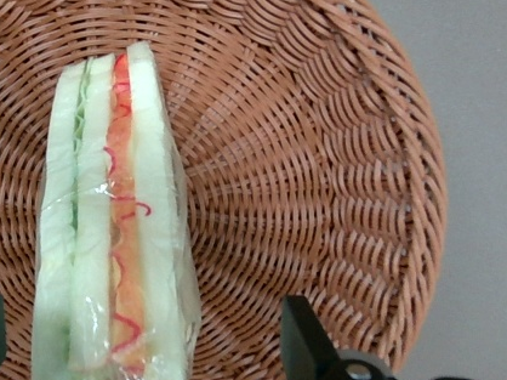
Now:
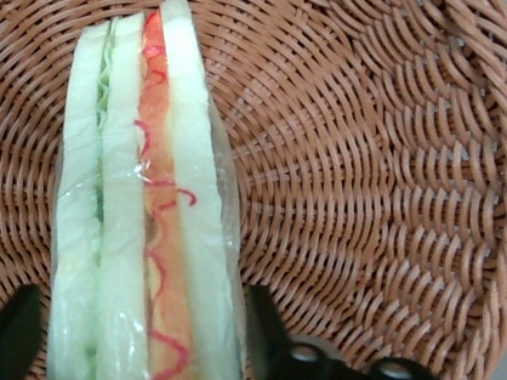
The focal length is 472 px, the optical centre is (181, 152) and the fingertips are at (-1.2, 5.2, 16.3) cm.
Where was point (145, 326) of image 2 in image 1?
[107, 309]
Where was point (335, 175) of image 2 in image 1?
[280, 188]
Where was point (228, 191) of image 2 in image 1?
[177, 203]
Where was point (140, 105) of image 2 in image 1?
[108, 134]
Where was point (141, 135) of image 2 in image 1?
[108, 159]
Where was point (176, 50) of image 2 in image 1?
[139, 87]
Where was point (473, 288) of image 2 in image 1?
[393, 282]
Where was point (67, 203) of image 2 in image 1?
[48, 215]
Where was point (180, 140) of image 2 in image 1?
[139, 162]
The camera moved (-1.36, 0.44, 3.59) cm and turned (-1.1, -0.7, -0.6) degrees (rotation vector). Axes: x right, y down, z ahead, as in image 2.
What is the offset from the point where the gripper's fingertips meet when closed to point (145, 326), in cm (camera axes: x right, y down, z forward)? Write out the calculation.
Match in image 1: (107, 309)
Lens distortion: small
Without the rotation = (107, 309) rotated by (1.1, 0.7, 0.6) degrees = (112, 298)
Shift in x = 112 - 145 = -33 px
Pixels from centre = 112 - 181 = -69 px
Depth = (focal length * move right - pixels from centre * move ahead) / shift = (472 * (-1.36) - (-69) * 3.59) / (-33) = (-641.92 - (-247.71)) / (-33) = -394.21 / (-33) = 11.9 cm
Right of the camera = (x - centre x) * depth / focal length = (145 - 181) * 11.9 / 472 = -0.9 cm
Down from the camera = (y - centre y) * depth / focal length = (326 - 152) * 11.9 / 472 = 4.4 cm
Offset = (right, down, depth) - fingertips = (-0.9, 4.4, 11.9) - (-1.2, 5.2, 16.3) = (0.3, -0.8, -4.4) cm
If I closed now, would that point be between the fingertips? maybe
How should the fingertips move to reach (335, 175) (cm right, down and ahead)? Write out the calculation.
Match in image 1: (280, 188)
Lens distortion: small
Without the rotation = (280, 188) rotated by (1.1, 0.7, 0.6) degrees = (286, 180)
Shift in x = 286 - 335 = -49 px
Pixels from centre = 286 - 181 = 105 px
Depth = (focal length * move right - pixels from centre * move ahead) / shift = (472 * (-1.36) - 105 * 3.59) / (-49) = (-641.92 - 376.95) / (-49) = -1018.87 / (-49) = 20.8 cm
Right of the camera = (x - centre x) * depth / focal length = (335 - 181) * 20.8 / 472 = 6.8 cm
Down from the camera = (y - centre y) * depth / focal length = (175 - 152) * 20.8 / 472 = 1.0 cm
Offset = (right, down, depth) - fingertips = (6.8, 1.0, 20.8) - (-1.2, 5.2, 16.3) = (8.0, -4.2, 4.5) cm
If I closed now, would that point be between the fingertips? no
